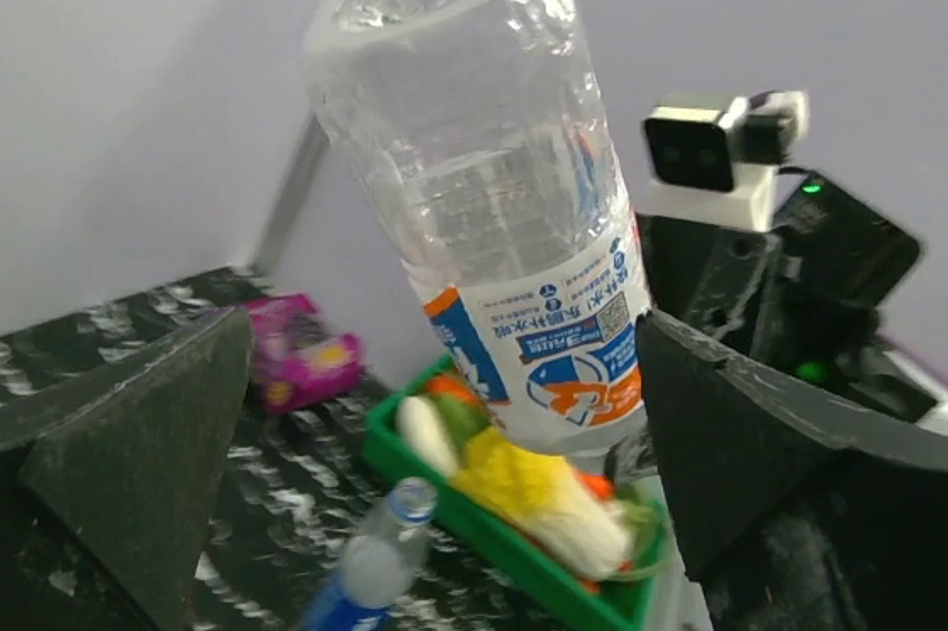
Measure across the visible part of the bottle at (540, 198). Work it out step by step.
Real size ≈ 5.8 cm
Opposite edges: (401, 254), (618, 168)
Size in the image = √((618 - 401)² + (254 - 168)²) = 233 px
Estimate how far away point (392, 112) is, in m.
0.140
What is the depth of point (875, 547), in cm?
6.6
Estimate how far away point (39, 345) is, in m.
0.724
